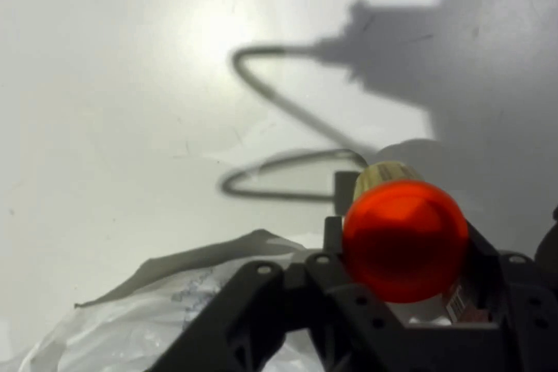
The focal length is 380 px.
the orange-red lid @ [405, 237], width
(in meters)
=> Around 0.048 meters, I'd say.
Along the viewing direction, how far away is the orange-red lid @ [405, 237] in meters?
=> That's 0.146 meters.
